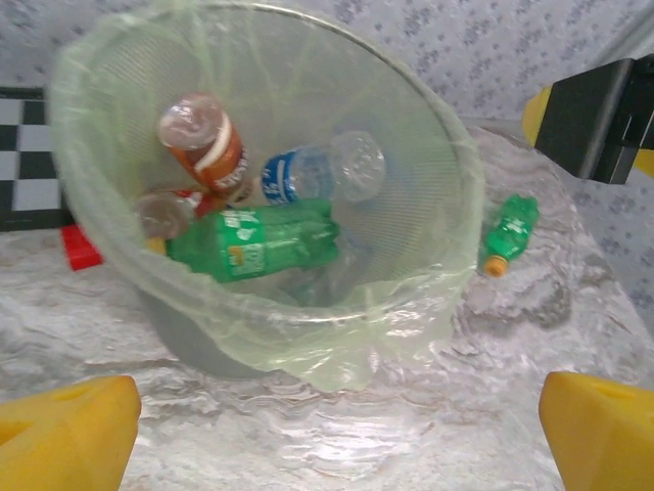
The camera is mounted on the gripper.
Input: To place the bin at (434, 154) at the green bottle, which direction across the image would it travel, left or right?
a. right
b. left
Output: b. left
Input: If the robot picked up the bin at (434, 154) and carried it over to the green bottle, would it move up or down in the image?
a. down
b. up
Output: a. down
